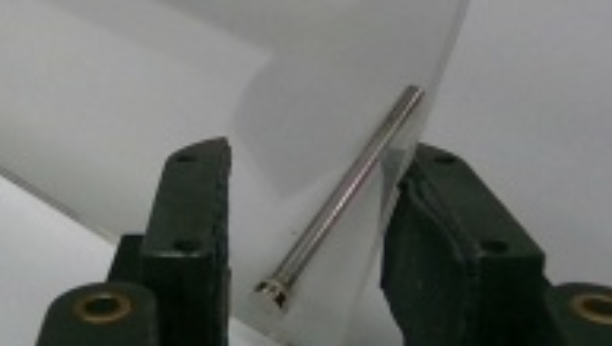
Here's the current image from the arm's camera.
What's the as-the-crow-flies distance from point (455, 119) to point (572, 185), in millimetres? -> 29 millimetres.
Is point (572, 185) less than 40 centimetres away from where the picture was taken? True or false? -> True.
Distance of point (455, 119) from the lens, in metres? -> 0.163 metres.
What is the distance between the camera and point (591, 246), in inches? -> 5.8 inches.
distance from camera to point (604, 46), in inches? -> 6.9 inches.
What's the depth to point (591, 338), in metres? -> 0.068 metres.
